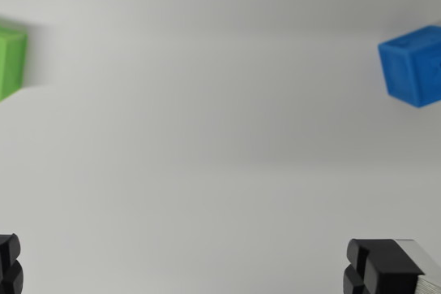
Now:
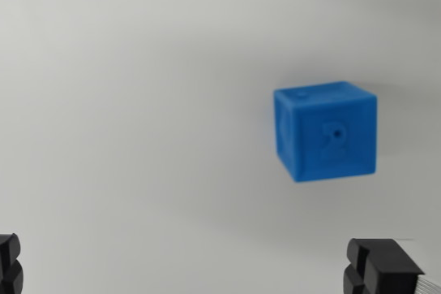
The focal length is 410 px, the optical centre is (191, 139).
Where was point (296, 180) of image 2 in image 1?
[418, 105]
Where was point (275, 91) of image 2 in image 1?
[379, 45]
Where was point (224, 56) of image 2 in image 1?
[335, 28]
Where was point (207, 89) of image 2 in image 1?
[325, 57]
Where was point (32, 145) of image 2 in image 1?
[201, 131]
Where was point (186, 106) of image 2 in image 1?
[311, 74]
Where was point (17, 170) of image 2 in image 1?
[193, 152]
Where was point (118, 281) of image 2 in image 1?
[279, 221]
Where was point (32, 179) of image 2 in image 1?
[204, 156]
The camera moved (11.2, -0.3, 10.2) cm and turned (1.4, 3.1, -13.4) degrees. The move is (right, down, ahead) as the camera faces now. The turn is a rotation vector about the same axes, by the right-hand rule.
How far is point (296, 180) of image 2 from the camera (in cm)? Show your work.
Match in image 1: (418, 105)
Lens distortion: small
With the camera's turn undone = (418, 105) rotated by (-1.4, -3.1, 13.4) degrees = (390, 165)
Disparity in x = 390 - 296 = 94 px
Pixels from centre = 390 - 191 = 199 px
Depth = (focal length * move right - pixels from centre * move ahead) / disparity = (410 * 11.2 - 199 * 10.2) / 94 = (4592 - 2029.8) / 94 = 2562.2 / 94 = 27.3 cm
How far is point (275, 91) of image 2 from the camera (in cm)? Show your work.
Match in image 1: (379, 45)
Lens distortion: small
With the camera's turn undone = (379, 45) rotated by (-1.4, -3.1, 13.4) degrees = (367, 100)
Disparity in x = 367 - 275 = 92 px
Pixels from centre = 367 - 191 = 176 px
Depth = (focal length * move right - pixels from centre * move ahead) / disparity = (410 * 11.2 - 176 * 10.2) / 92 = (4592 - 1795.2) / 92 = 2796.8 / 92 = 30.4 cm
